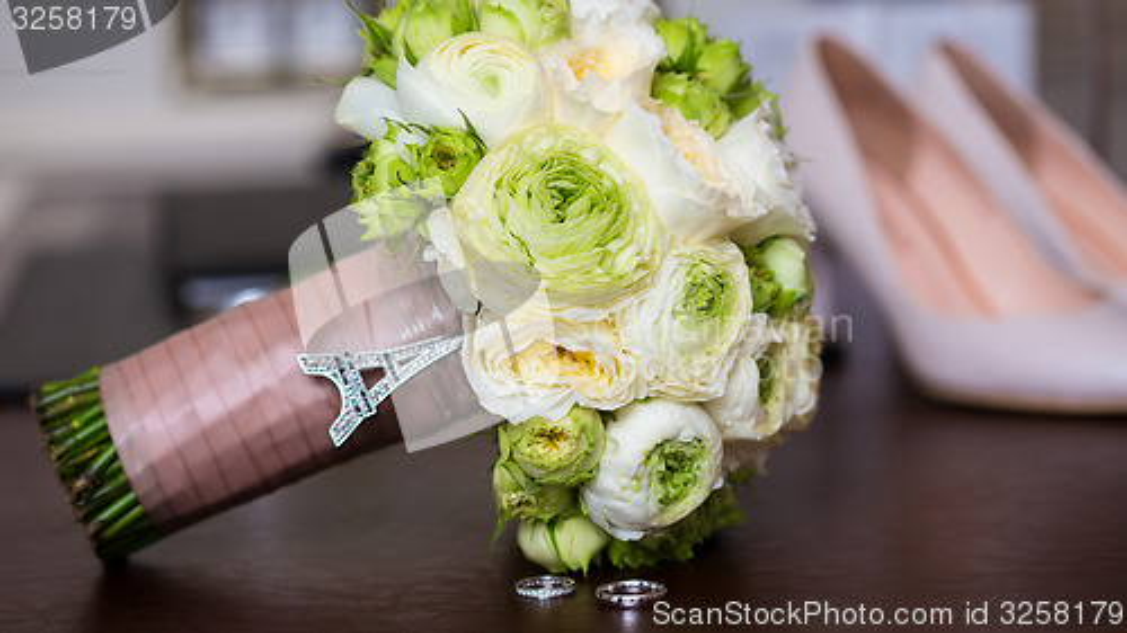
How much jaw opening does the pink ribbon wrap seen at x=226, y=415 require?
A. 3.1cm B. 10.9cm C. 5.8cm
C. 5.8cm
Estimate the real-world distance between the eiffel tower charm seen at x=391, y=379 and the green ranunculus flower seen at x=557, y=224.
A. 13.6cm B. 7.9cm
B. 7.9cm
Longest visible extent of the white rose seen at x=546, y=366?
A. 5.2cm B. 3.7cm C. 2.6cm D. 7.4cm
A. 5.2cm
I need the width of the green ranunculus flower seen at x=557, y=224.
A. 10.8cm B. 6.0cm
B. 6.0cm
please estimate depth for the white rose seen at x=546, y=366
A. 591.7cm B. 133.8cm C. 63.7cm D. 281.4cm
C. 63.7cm
Please tell me the depth of the pink ribbon wrap seen at x=226, y=415 as seen from the camera.
A. 22.8cm B. 13.2cm C. 39.4cm D. 68.1cm
D. 68.1cm
